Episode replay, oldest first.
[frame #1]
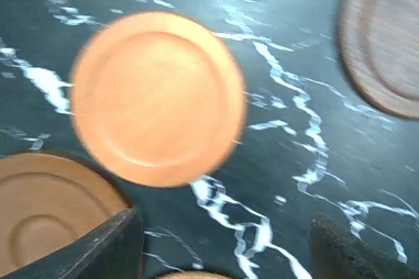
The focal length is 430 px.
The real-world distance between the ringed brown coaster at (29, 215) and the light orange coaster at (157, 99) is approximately 0.096 meters.
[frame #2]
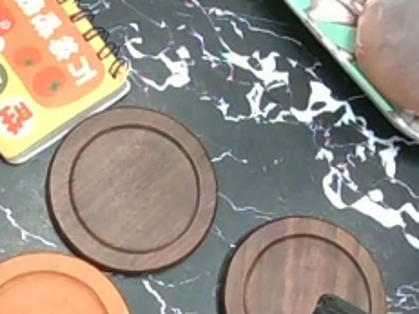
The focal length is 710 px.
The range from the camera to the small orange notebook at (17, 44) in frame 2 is 0.373 meters.
